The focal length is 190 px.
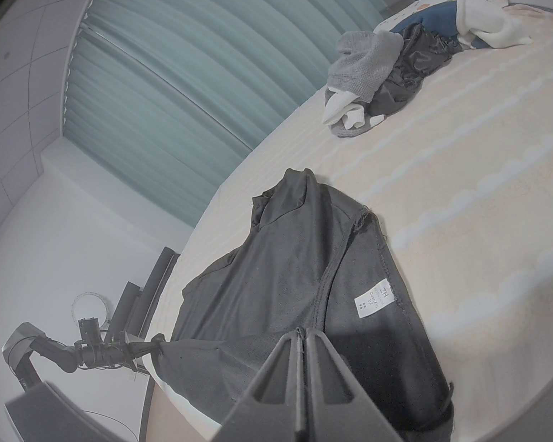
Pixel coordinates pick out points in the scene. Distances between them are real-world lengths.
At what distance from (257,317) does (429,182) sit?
0.239 meters

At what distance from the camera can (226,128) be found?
1595 millimetres

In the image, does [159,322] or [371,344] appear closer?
[371,344]

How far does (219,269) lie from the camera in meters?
0.406

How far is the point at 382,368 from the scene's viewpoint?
0.085 metres

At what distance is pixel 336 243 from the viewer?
0.189 metres

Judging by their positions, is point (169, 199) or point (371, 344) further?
point (169, 199)

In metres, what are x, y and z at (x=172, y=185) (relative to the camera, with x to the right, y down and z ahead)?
(-1.278, -0.438, 2.131)

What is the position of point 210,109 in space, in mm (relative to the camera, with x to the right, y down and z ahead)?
(-594, -981, 1489)

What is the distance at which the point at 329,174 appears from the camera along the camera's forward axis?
28.9 centimetres

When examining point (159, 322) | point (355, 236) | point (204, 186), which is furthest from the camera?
point (204, 186)

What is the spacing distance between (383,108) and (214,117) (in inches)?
65.35

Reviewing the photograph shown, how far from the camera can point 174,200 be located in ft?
7.546

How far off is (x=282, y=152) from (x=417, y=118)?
0.480m

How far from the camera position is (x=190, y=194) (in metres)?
2.200

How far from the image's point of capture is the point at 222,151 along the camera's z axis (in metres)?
1.754

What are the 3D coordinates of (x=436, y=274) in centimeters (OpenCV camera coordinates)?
(10.9, 3.5, 9.5)

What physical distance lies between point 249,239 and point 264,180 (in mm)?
287

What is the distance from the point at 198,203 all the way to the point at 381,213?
2398mm

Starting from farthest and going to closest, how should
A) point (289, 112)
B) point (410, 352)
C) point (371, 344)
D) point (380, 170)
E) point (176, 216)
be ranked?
point (176, 216) → point (289, 112) → point (380, 170) → point (371, 344) → point (410, 352)

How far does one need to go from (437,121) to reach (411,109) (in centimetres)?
7.2

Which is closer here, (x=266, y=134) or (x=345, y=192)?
(x=345, y=192)

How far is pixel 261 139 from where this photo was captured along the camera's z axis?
1.633m
